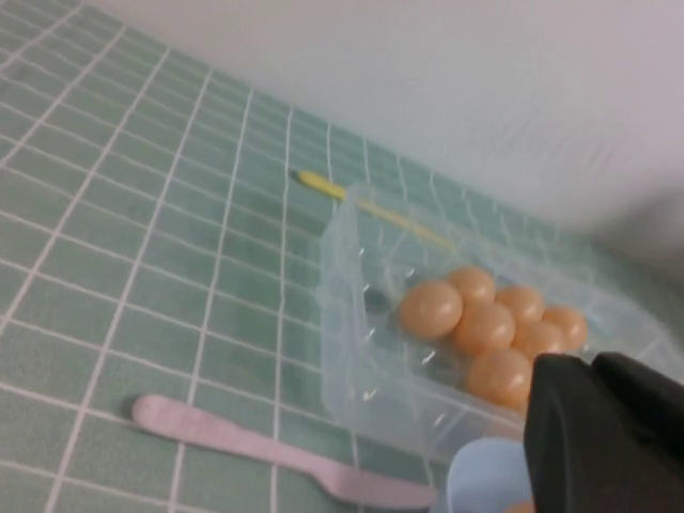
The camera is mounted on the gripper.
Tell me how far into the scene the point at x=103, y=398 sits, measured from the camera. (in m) about 0.297 m
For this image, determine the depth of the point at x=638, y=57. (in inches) about 25.4 in
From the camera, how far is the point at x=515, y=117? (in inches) about 27.0 in
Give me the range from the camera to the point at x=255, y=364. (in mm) about 368 mm
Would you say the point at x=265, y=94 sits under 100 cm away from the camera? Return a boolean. true
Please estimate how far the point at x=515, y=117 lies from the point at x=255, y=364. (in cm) about 44.9 cm
